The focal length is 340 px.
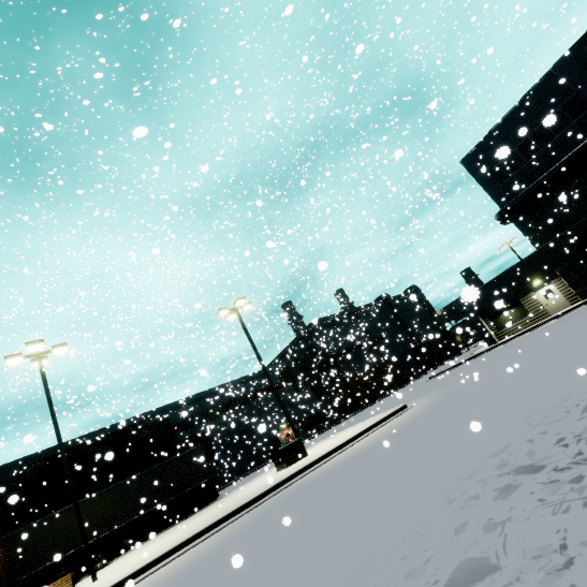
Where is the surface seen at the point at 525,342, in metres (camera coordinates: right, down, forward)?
(13.41, 2.98, 20.38)

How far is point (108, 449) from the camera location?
25.2 meters

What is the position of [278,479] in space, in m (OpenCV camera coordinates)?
(-0.65, 7.86, 14.02)

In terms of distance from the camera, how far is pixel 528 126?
91.3 feet

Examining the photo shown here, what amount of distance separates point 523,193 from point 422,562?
31331 mm

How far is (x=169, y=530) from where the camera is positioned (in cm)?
1727

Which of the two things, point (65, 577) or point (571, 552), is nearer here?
point (571, 552)

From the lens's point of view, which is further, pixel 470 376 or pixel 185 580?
pixel 470 376

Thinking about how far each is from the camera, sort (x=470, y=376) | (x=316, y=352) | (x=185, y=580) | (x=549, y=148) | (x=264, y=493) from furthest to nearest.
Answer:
(x=316, y=352)
(x=549, y=148)
(x=470, y=376)
(x=264, y=493)
(x=185, y=580)

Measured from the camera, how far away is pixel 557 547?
2.43 metres

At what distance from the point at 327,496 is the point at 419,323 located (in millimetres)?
67595

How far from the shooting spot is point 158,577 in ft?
27.6

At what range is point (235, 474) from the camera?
1521 inches

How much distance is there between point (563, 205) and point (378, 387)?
122 feet

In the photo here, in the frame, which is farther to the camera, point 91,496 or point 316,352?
point 316,352

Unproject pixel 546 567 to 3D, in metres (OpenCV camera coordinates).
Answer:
(1.70, 1.86, 2.29)

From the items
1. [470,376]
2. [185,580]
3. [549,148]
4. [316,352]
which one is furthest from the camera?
[316,352]

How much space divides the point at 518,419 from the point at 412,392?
26075mm

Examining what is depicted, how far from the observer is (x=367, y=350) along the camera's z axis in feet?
196

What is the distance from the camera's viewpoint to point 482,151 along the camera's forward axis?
100 ft

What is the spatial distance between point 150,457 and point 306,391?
24.7 meters

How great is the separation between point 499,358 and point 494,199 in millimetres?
17096

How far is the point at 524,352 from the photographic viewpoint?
15.8 meters
